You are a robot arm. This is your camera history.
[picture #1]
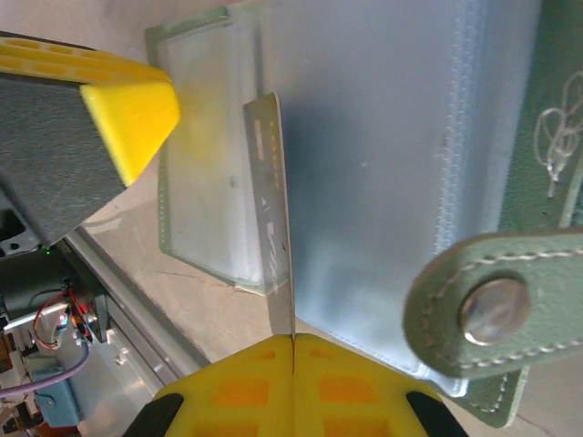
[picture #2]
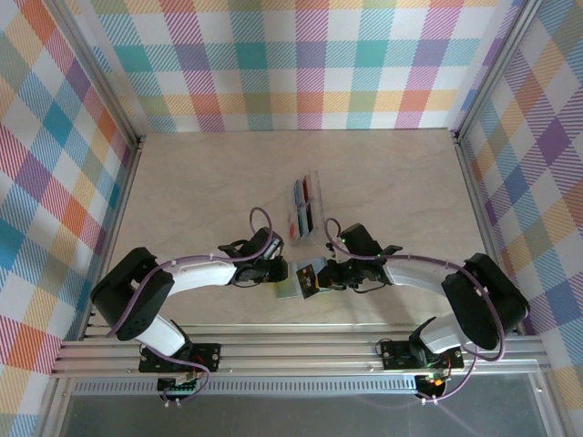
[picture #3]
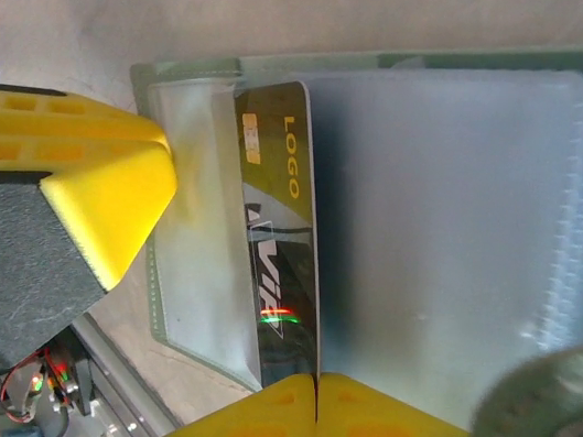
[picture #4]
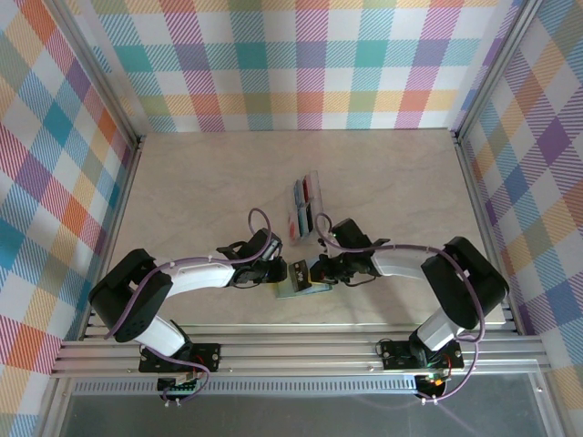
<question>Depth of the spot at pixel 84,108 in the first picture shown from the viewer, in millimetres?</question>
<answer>105 millimetres</answer>
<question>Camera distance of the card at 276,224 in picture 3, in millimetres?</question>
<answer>98 millimetres</answer>
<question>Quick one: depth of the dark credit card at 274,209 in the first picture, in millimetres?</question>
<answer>110 millimetres</answer>
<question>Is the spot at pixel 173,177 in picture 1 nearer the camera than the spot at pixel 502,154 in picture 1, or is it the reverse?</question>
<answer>the spot at pixel 502,154 in picture 1</answer>
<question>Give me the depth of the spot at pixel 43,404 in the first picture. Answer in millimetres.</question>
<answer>654 millimetres</answer>
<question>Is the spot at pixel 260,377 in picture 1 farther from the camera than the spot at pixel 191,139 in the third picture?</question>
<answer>no</answer>
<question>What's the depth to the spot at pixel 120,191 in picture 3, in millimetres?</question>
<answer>114 millimetres</answer>
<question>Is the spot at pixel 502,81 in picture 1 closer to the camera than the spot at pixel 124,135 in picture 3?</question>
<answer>yes</answer>
